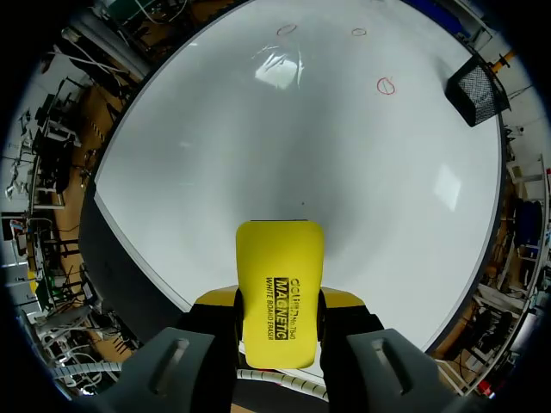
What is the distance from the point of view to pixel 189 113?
0.556ft

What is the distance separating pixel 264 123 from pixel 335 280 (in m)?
0.162

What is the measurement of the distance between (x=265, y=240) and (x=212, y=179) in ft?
0.338

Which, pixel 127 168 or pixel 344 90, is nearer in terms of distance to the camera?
pixel 344 90

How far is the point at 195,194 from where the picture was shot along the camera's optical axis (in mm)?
166

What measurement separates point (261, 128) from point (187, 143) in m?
0.083

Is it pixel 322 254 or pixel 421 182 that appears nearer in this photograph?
pixel 322 254

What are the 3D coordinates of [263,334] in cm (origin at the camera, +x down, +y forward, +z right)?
(7.0, 8.5, -0.9)

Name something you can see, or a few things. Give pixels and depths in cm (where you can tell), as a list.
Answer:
- basket (475, 89)
- eraser (280, 293): 8.8 cm

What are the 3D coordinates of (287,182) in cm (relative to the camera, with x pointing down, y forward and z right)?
(-2.4, 15.9, 0.7)

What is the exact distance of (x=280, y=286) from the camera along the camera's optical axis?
0.290 ft

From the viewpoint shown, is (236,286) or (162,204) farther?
(162,204)

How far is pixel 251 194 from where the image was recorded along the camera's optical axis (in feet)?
0.529

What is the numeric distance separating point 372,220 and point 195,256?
0.571ft

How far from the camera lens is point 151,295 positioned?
17.1 centimetres

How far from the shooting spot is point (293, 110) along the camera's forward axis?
0.522ft

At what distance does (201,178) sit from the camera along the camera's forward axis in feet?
0.544

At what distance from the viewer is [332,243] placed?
15.4 centimetres
